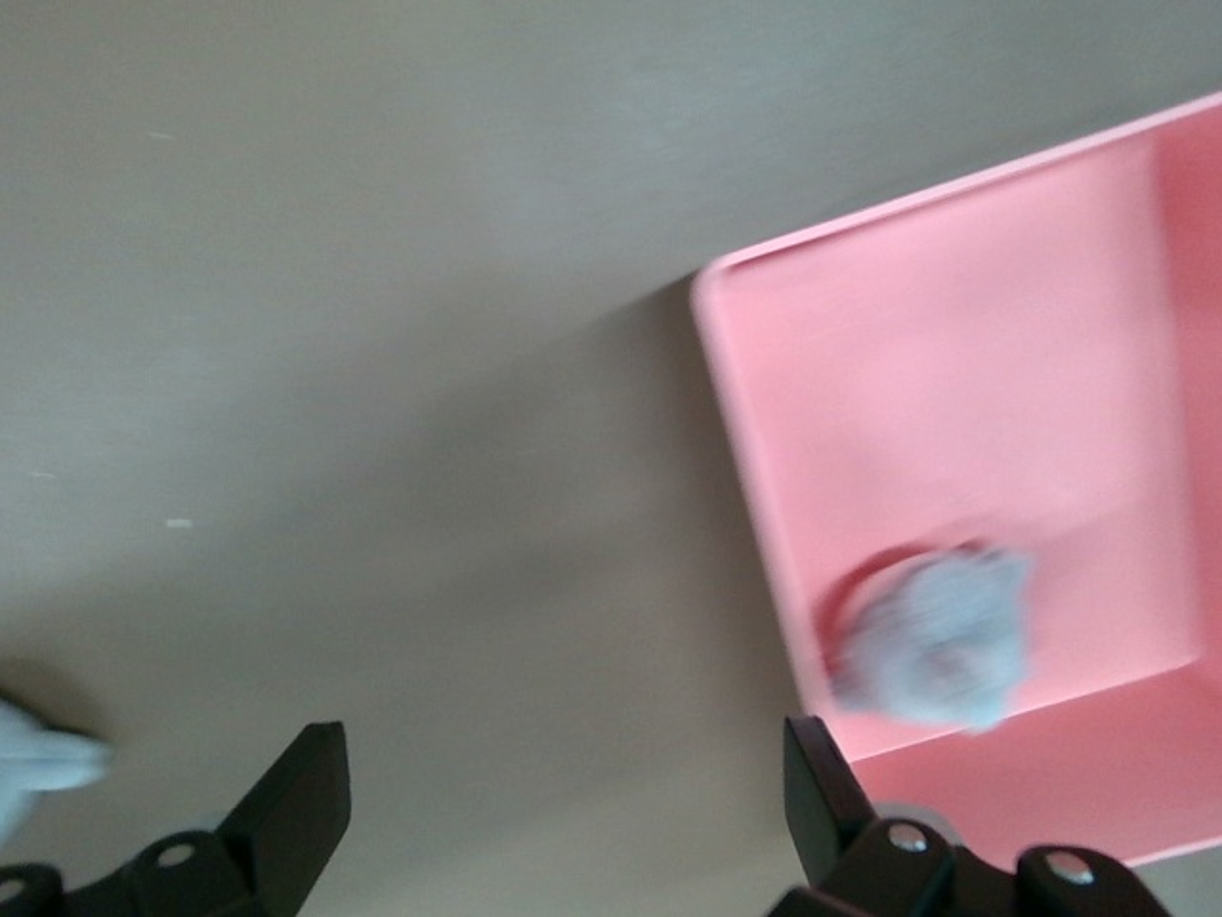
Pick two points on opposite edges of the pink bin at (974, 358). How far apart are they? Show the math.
Real size: about 32.5 cm
Edge pixels: (958, 182), (958, 828)
Size in pixels = 828 - 182 = 646 px
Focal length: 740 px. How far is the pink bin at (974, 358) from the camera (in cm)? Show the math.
Distance from the camera = focal length * real size / size in pixels = 740 * 32.5 / 646 = 37.2 cm
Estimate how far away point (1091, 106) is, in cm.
33.1
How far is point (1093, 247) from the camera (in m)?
0.350
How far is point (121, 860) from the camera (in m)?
0.435
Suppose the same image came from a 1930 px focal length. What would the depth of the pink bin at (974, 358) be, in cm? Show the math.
Distance from the camera = focal length * real size / size in pixels = 1930 * 32.5 / 646 = 97.1 cm
